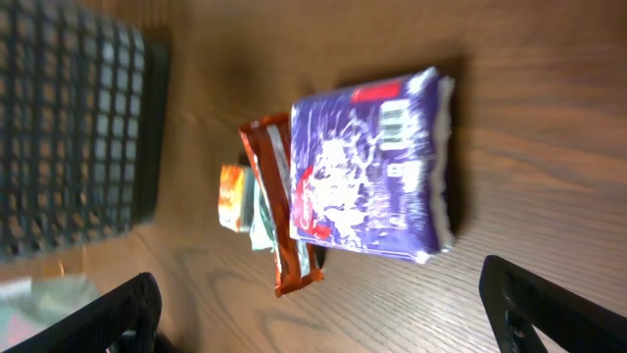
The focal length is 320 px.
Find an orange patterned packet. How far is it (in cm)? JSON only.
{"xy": [265, 135], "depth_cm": 29.6}
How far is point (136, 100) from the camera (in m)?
0.509
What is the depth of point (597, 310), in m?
0.062
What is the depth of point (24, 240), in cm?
44.0
